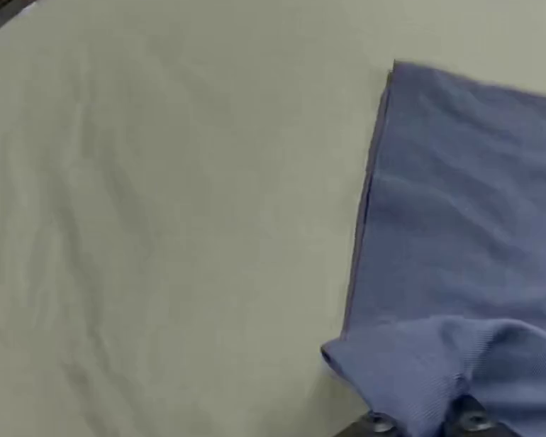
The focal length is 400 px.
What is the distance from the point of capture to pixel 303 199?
285 mm

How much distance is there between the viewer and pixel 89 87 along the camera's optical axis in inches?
16.90

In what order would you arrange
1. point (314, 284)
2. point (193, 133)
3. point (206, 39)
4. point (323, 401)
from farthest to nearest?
point (206, 39) → point (193, 133) → point (314, 284) → point (323, 401)

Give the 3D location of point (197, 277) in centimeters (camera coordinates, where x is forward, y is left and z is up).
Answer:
(25.6, 4.9, -3.6)

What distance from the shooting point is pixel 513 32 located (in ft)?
1.512

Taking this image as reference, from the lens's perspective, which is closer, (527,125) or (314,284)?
(314,284)

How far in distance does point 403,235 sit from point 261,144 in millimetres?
140

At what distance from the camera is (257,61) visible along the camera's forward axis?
1.378 feet

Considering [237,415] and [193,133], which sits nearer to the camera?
[237,415]

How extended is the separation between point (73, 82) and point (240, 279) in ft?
1.156

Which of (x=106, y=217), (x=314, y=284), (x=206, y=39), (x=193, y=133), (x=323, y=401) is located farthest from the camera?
(x=206, y=39)

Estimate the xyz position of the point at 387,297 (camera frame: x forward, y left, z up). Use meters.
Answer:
(0.229, -0.066, -0.047)

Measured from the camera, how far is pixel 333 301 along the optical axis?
23.3cm

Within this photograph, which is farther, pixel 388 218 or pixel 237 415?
pixel 388 218

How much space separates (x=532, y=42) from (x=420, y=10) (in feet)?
0.559

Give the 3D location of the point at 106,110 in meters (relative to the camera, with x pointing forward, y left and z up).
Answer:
(0.391, 0.175, 0.104)

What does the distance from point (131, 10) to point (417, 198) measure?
0.557 metres

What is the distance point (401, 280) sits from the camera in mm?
235

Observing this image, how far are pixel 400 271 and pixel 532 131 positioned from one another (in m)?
0.203

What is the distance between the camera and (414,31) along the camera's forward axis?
0.459 metres

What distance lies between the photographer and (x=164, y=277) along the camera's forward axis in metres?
0.259

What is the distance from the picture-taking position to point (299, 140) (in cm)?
32.7

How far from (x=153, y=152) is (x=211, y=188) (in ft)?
0.243
